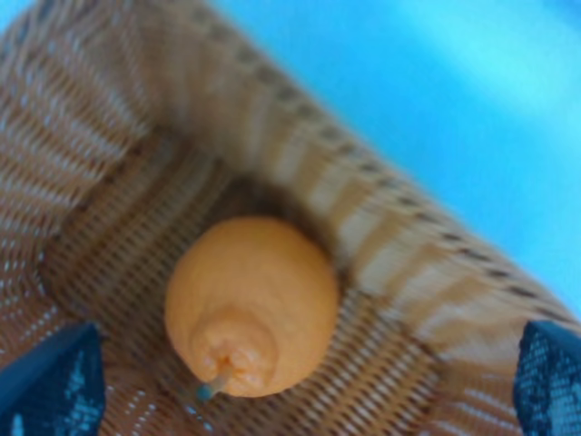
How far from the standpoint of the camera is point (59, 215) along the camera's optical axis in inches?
11.64

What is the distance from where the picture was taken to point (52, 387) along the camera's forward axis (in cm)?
9.6

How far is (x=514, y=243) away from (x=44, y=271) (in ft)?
0.85

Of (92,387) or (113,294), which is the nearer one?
(92,387)

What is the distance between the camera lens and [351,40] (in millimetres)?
312

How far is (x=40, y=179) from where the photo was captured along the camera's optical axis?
0.26 metres

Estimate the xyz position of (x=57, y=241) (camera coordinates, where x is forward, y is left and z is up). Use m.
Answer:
(0.302, 0.126, -0.011)

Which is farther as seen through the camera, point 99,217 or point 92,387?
point 99,217

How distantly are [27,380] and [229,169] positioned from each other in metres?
0.22

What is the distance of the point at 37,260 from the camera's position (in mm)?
302

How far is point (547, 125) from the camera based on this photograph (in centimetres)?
31.0

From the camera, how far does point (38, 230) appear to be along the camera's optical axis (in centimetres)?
28.9

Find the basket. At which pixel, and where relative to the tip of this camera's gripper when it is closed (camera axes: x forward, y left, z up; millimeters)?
[136,82], offset (148, 79, 98)

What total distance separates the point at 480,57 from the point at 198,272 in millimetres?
199

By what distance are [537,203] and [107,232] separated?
9.42 inches

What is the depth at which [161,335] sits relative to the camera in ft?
0.98

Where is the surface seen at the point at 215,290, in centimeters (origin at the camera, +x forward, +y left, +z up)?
(24.5, 3.3, -3.1)
